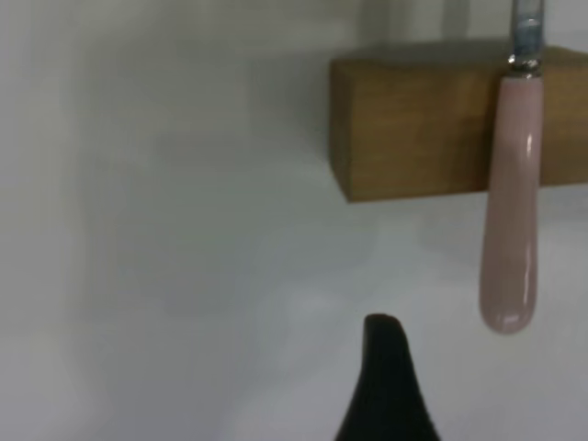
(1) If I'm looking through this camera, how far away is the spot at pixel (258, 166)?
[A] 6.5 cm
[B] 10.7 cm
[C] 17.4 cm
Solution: C
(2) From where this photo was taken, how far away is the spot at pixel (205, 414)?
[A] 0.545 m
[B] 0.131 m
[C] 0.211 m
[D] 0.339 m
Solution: C
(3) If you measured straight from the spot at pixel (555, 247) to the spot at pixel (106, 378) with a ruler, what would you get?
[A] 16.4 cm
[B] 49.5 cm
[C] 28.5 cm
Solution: A
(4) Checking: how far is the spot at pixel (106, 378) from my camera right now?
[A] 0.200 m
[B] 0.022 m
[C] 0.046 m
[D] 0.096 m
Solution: A
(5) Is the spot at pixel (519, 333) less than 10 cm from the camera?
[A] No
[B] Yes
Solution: A
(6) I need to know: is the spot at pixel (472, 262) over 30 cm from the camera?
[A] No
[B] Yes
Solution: A
